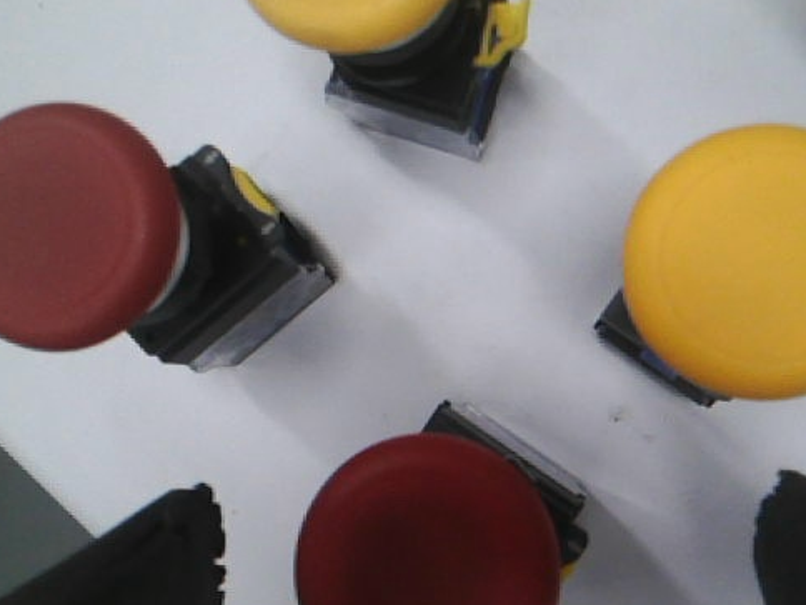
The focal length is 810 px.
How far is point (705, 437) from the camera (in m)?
0.183
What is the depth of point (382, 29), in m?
0.122
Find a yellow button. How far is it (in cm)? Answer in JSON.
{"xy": [766, 244], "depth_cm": 11.1}
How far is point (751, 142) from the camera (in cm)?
11.2
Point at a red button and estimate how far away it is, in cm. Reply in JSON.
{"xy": [430, 565], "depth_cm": 11.4}
